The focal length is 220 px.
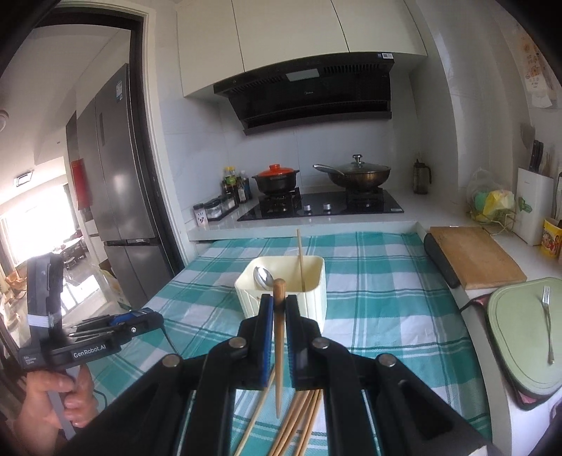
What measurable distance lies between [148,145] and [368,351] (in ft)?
3.621

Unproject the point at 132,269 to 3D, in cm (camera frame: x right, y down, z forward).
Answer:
(-102.7, 18.7, 127.7)

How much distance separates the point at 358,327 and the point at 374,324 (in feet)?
0.116

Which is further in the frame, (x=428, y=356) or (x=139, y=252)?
(x=139, y=252)

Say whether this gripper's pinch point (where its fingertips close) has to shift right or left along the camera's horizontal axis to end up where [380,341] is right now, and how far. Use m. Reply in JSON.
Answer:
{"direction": "right", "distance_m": 0.197}

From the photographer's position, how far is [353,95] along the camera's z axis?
2.934ft

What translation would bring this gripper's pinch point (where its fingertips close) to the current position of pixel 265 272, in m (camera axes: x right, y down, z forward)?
(-0.028, 0.030, 0.359)

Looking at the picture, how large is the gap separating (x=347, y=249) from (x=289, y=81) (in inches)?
35.62

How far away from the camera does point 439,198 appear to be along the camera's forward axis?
84.1cm

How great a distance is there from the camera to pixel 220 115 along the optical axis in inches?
50.47

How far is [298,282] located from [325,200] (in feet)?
2.373

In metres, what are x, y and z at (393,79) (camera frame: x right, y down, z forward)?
(0.697, -0.979, 0.871)

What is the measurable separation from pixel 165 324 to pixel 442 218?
3.303 ft

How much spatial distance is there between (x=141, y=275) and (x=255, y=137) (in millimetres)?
1212

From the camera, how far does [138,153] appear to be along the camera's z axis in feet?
2.718

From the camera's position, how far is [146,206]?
0.967m

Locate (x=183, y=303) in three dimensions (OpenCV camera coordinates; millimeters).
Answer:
(-273, 178, 571)

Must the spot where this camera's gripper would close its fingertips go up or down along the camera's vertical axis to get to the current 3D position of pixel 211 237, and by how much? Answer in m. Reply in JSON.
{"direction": "up", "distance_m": 0.062}

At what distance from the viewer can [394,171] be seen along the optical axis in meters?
1.126

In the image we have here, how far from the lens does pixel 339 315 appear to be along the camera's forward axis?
44.4 cm

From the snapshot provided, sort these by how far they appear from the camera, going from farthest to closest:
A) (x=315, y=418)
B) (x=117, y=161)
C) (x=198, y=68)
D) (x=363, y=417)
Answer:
(x=117, y=161) → (x=198, y=68) → (x=315, y=418) → (x=363, y=417)

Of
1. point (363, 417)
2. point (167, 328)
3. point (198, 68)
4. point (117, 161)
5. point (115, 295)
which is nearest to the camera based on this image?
point (363, 417)

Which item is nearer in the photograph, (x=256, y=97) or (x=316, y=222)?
(x=316, y=222)

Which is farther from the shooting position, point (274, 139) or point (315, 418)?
point (274, 139)

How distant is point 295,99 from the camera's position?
98.7 cm

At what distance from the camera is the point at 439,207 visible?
2.526ft

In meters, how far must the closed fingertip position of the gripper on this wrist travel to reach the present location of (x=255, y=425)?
0.274
